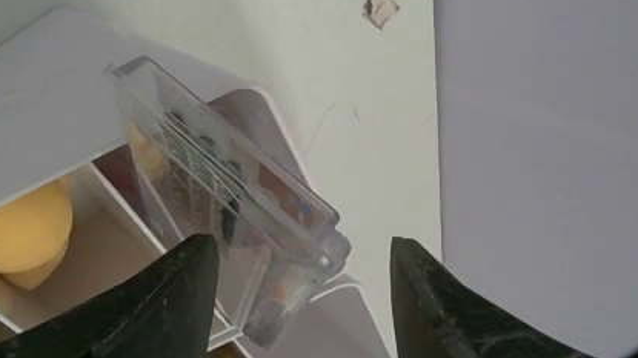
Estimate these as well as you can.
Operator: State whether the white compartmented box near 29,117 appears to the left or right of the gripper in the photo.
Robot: left
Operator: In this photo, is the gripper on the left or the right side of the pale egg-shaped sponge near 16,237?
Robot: right
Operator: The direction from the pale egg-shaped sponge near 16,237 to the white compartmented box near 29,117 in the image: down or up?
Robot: up
